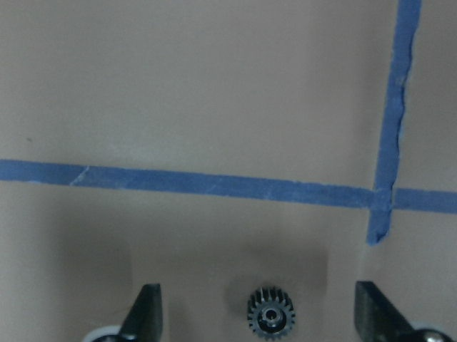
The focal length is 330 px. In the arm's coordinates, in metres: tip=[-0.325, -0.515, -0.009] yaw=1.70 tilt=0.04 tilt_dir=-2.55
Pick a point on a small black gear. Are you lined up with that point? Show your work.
Small black gear: at (270, 308)
Where the gripper would land: (256, 290)
Error right in the picture ~ 0.006 m
Error up in the picture ~ -0.005 m
Picture right, in the arm's axes = (cos(yaw), sin(yaw)) = (cos(1.70), sin(1.70)) = (-0.129, 0.992)
Picture up, in the arm's axes = (-sin(yaw), cos(yaw)) = (-0.992, -0.129)
Move = error right * picture right + error up * picture up = 0.006 * (-0.129, 0.992) + (-0.005) * (-0.992, -0.129) = (0.004, 0.007) m
New position = tip + move = (-0.325, -0.515) + (0.004, 0.007) = (-0.321, -0.508) m
Length of the move = sqrt(0.004**2 + 0.007**2) = 0.008 m
Lined up (within 0.02 m)? 0.008 < 0.02, so yes
